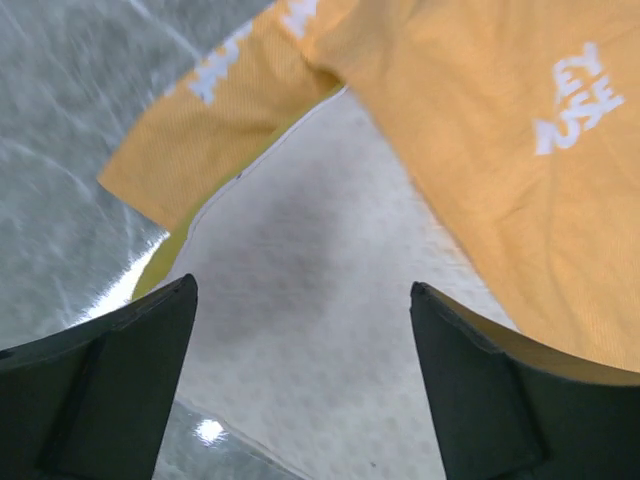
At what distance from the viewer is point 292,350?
0.740 feet

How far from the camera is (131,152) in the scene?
0.267 metres

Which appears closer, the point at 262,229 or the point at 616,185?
the point at 262,229

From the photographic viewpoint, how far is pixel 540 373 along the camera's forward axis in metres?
0.065

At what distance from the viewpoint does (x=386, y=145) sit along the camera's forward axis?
9.31 inches

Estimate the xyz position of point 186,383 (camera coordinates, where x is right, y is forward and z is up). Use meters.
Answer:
(-0.071, 0.211, -0.076)

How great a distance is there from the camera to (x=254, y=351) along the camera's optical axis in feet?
0.720

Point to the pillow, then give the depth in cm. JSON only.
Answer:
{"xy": [330, 330], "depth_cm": 23.0}

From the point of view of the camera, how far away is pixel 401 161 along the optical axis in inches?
9.32

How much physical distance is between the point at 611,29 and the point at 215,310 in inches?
12.27

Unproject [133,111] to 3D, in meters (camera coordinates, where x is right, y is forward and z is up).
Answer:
(-0.129, 0.272, 0.092)

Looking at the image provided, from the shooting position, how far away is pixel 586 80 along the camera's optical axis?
26.1 cm

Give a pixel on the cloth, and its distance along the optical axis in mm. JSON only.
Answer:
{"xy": [480, 120], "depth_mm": 251}

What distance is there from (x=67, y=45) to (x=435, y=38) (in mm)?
242

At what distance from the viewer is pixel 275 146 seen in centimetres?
21.7

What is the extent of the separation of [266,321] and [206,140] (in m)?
0.139

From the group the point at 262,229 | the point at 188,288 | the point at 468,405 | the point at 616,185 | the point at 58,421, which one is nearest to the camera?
the point at 58,421

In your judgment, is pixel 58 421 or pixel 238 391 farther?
pixel 238 391

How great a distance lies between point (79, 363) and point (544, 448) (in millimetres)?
87
